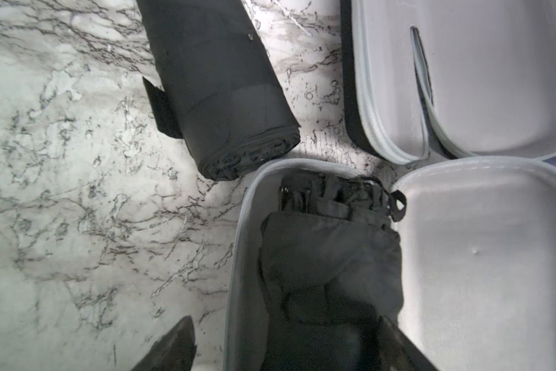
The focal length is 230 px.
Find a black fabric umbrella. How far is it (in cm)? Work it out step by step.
Position in the image: (220, 106)
Edge pixels: (148, 97), (264, 46)
Apparent size = sqrt((264 - 148)^2 + (97 - 46)^2) = 127 px
Real size ≈ 6.9 cm
Depth = focal length * real size / apparent size = 230 * 6.9 / 127 = 12.5 cm
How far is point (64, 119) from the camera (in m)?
0.136
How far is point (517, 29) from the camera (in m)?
0.176
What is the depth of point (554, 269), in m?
0.114
